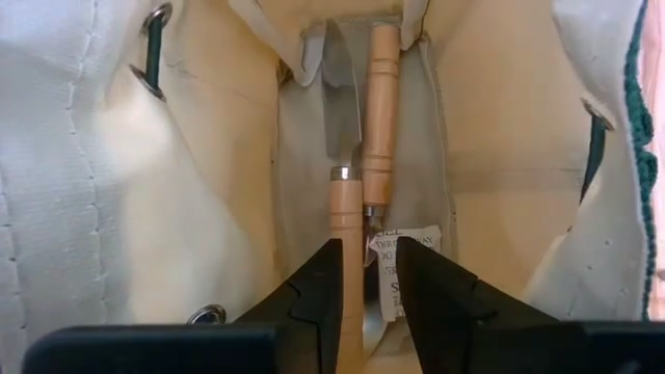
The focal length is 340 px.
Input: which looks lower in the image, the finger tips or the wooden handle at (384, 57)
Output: The finger tips.
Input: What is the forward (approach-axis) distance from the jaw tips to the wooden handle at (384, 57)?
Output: 7.8 cm.
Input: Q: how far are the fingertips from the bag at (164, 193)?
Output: 6.3 cm.
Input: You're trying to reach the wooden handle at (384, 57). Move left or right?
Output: Right.
